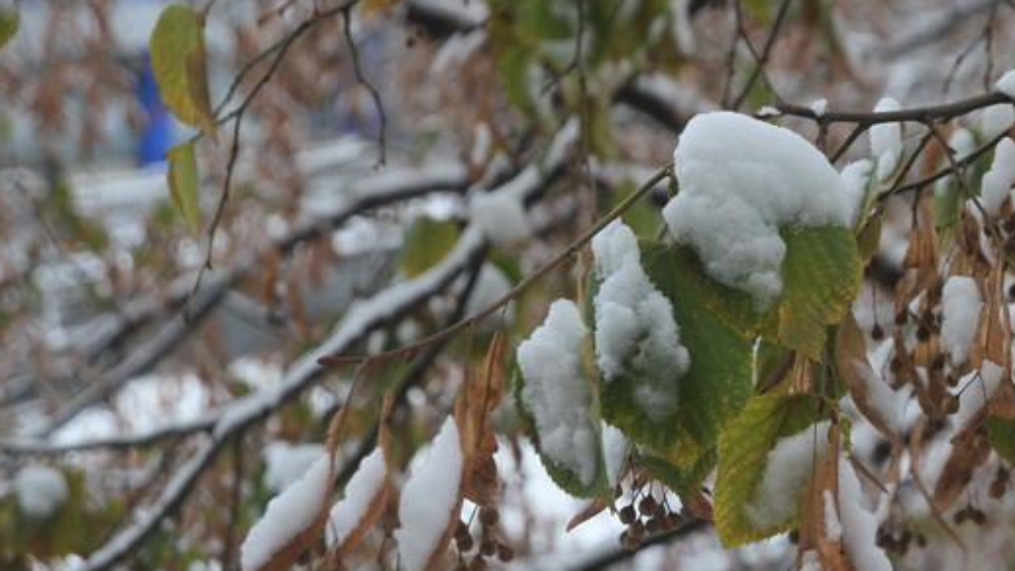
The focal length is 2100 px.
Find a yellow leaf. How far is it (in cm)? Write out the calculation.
Location: (181, 65)
Edges: (169, 6), (197, 128)
Size in pixels = sqrt((197 - 169)^2 + (128 - 6)^2) = 125 px
True size: about 4.7 cm
Distance = focal length * true size / size in pixels = 2100 * 4.7 / 125 = 79.0 cm
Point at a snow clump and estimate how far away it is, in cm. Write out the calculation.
Location: (748, 197)
Edges: (723, 112), (778, 295)
Size in pixels = sqrt((778 - 723)^2 + (295 - 112)^2) = 191 px
True size: about 5.2 cm
Distance = focal length * true size / size in pixels = 2100 * 5.2 / 191 = 57.2 cm
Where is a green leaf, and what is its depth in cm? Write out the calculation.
Location: (699, 379)
Edges: (676, 252), (682, 471)
Size in pixels = sqrt((682 - 676)^2 + (471 - 252)^2) = 219 px
True size: about 6.0 cm
Distance = focal length * true size / size in pixels = 2100 * 6.0 / 219 = 57.5 cm
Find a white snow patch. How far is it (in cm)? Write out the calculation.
Location: (635, 326)
Edges: (607, 226), (662, 418)
Size in pixels = sqrt((662 - 607)^2 + (418 - 226)^2) = 200 px
True size: about 5.4 cm
Distance = focal length * true size / size in pixels = 2100 * 5.4 / 200 = 56.7 cm
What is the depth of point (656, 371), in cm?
56.6
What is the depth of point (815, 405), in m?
0.592
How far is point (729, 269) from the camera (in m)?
0.562
